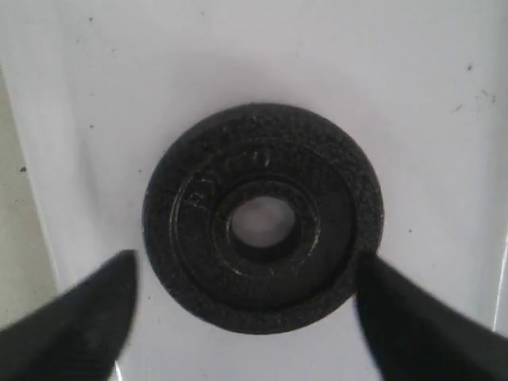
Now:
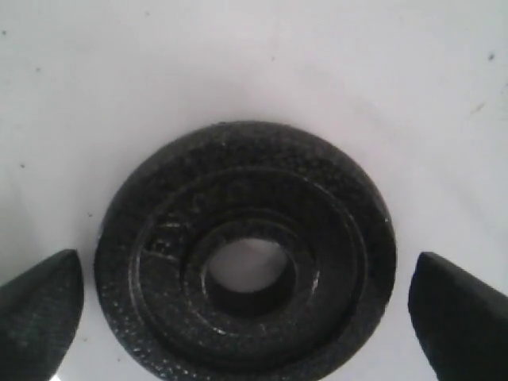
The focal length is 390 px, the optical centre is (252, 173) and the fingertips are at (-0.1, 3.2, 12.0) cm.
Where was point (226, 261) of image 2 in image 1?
[245, 218]
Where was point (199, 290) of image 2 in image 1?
[223, 235]
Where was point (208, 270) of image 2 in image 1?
[231, 222]
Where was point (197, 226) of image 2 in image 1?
[226, 184]
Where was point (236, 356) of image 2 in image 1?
[248, 296]
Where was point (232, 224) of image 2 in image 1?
[254, 183]
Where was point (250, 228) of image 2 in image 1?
[268, 188]
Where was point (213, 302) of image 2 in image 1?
[233, 246]
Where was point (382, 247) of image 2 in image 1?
[372, 212]
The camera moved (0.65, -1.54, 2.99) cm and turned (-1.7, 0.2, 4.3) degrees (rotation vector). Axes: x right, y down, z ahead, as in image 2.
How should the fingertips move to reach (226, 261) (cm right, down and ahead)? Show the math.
In image 1: (245, 218)
Lens distortion: small
Corrected for the turn = (245, 218) rotated by (1.7, -0.2, -4.3) degrees = (247, 207)
Shift in y = 207 - 261 = -54 px
Pixels from centre = 207 - 173 = 34 px
Depth = (focal length * move down - pixels from centre * move ahead) / shift = (390 * (-1.54) - 34 * 2.99) / (-54) = (-600.6 - 101.66) / (-54) = -702.26 / (-54) = 13.0 cm
Right of the camera = (x - centre x) * depth / focal length = (226 - 252) * 13.0 / 390 = -0.9 cm
Down from the camera = (y - centre y) * depth / focal length = (261 - 173) * 13.0 / 390 = 2.9 cm
Offset = (right, down, depth) - fingertips = (-0.9, 2.9, 13.0) - (-0.1, 3.2, 12.0) = (-0.8, -0.3, 1.0) cm
Between the fingers? maybe
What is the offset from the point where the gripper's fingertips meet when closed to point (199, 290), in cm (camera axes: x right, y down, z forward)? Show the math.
In image 1: (223, 235)
Lens distortion: small
Corrected for the turn = (223, 235) rotated by (1.7, -0.2, -4.3) degrees = (226, 225)
Shift in y = 225 - 290 = -65 px
Pixels from centre = 225 - 173 = 52 px
Depth = (focal length * move down - pixels from centre * move ahead) / shift = (390 * (-1.54) - 52 * 2.99) / (-65) = (-600.6 - 155.48) / (-65) = -756.08 / (-65) = 11.6 cm
Right of the camera = (x - centre x) * depth / focal length = (199 - 252) * 11.6 / 390 = -1.6 cm
Down from the camera = (y - centre y) * depth / focal length = (290 - 173) * 11.6 / 390 = 3.5 cm
Offset = (right, down, depth) - fingertips = (-1.6, 3.5, 11.6) - (-0.1, 3.2, 12.0) = (-1.5, 0.3, -0.4) cm
Between the fingers? yes
